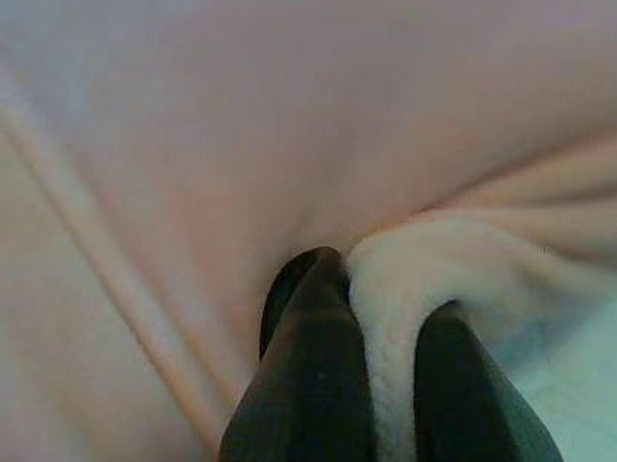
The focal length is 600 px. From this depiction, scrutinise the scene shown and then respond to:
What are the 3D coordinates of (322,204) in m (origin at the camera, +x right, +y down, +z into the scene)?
(0.002, -0.004, 0.099)

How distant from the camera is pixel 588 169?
10.1cm

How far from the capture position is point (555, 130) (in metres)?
0.099

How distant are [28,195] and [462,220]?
0.217 ft

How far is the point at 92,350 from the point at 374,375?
1.70 inches

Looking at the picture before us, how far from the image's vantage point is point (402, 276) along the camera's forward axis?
78mm

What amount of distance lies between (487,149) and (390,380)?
49mm

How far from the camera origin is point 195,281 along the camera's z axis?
0.092m

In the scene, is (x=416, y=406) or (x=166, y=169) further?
(x=166, y=169)

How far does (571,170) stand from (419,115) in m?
0.027

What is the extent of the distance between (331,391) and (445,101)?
0.189 ft

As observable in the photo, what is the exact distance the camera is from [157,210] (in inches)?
3.67

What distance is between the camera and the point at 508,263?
0.308 feet

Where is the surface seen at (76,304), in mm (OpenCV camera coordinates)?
(-34, 11, 88)

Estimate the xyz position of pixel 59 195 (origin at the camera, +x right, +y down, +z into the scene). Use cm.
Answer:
(-3.8, -0.5, 9.1)

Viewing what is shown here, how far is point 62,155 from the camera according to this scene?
0.091 m

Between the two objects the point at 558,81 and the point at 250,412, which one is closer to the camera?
the point at 250,412

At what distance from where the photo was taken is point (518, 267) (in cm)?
9.7

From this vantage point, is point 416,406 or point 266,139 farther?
point 266,139

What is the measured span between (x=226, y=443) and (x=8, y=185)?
0.054m

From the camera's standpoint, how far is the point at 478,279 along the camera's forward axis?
0.086 metres
